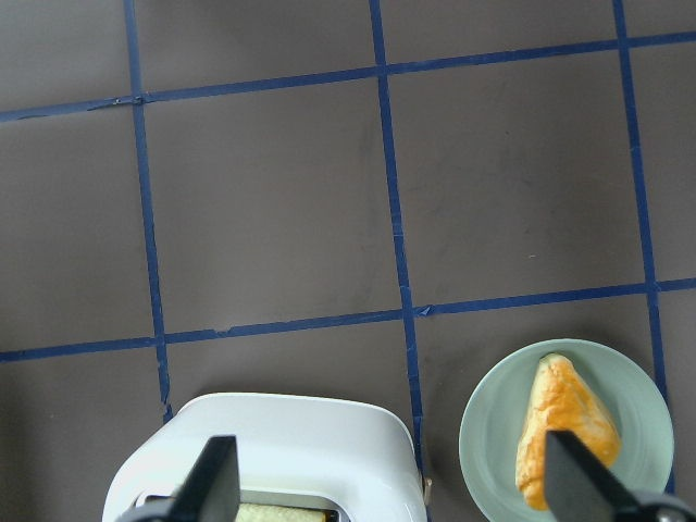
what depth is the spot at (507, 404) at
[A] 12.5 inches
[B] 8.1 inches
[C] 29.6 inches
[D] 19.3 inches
[D]
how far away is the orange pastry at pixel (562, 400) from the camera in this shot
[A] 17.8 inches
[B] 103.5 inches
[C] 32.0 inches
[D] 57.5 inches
[A]
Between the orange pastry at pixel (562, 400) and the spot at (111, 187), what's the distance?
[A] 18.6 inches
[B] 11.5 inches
[A]
